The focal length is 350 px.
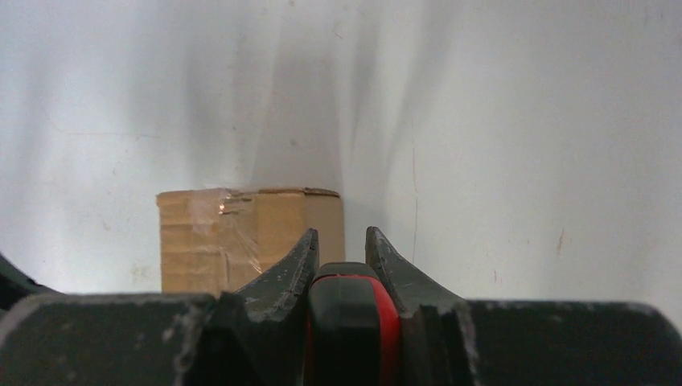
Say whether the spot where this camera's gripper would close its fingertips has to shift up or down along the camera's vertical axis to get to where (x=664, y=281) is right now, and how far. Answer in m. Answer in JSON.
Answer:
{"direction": "down", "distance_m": 0.048}

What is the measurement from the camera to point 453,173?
29.5 centimetres

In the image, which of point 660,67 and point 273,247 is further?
point 660,67

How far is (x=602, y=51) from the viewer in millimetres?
271

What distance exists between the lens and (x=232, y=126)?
1.128ft

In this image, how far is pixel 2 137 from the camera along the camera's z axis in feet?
1.36

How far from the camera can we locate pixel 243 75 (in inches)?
13.50

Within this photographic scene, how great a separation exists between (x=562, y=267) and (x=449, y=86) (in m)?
0.17

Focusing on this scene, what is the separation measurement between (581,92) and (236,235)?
28.3 cm

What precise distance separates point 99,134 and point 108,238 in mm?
116

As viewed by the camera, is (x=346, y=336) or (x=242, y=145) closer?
(x=346, y=336)

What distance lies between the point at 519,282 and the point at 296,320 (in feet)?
0.84

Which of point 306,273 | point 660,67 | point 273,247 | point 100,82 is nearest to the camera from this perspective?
point 306,273

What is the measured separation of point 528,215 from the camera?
28.1 cm

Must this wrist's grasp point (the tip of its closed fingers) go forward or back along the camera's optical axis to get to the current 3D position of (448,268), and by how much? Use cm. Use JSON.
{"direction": "forward", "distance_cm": 14.5}

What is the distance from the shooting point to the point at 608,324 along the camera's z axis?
0.106 ft

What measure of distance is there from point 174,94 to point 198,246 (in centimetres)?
22.3

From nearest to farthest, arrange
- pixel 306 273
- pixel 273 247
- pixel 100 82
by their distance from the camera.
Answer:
pixel 306 273 → pixel 273 247 → pixel 100 82

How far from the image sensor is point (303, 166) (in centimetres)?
32.6

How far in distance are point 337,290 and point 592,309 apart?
5.3 centimetres

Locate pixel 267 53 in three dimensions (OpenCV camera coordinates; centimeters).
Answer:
(-7.5, -13.7, 33.7)

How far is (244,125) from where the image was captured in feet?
1.12

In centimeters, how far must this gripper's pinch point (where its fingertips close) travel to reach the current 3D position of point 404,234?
16.4

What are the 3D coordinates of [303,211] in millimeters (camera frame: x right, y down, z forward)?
(-23, 11, 201)

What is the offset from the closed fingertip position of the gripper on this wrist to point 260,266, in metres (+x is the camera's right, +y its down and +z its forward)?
(-0.047, 0.024, 0.050)

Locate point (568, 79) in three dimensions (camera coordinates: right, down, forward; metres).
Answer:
(0.181, -0.092, 0.276)

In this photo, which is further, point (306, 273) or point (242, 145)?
point (242, 145)
